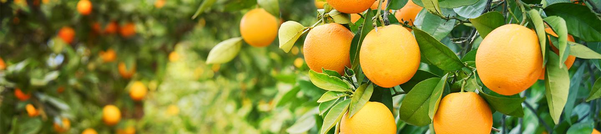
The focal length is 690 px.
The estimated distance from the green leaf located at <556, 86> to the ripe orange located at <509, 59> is 59 millimetres.
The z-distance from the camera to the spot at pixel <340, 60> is 876 millimetres.
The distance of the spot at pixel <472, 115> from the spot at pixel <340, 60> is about 179 millimetres.
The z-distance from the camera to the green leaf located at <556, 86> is 738 millimetres.
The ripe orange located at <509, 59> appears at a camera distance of 733 millimetres.
